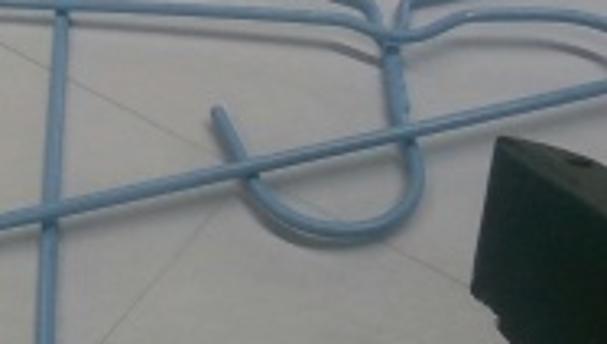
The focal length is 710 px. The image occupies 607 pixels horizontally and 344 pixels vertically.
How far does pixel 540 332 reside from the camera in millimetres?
93

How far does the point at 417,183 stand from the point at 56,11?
13.8 cm

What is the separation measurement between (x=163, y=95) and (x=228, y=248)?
60 millimetres

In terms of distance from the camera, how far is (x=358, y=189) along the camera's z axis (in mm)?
204

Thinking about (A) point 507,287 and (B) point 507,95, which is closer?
(A) point 507,287

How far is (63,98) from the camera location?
0.216 metres

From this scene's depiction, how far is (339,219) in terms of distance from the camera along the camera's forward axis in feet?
0.646

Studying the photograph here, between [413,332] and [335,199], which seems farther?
[335,199]

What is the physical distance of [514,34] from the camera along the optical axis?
249mm

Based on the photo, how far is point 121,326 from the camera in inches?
6.73

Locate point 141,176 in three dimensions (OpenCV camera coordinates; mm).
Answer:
(-47, 1, 200)

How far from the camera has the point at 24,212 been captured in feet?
0.609

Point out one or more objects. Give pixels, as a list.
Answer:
- hanger hook (384, 27)

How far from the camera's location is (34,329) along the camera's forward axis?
6.60 inches

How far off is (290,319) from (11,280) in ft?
0.238

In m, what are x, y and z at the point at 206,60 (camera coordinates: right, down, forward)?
(-0.032, -0.037, 0.232)

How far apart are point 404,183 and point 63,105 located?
0.347 feet
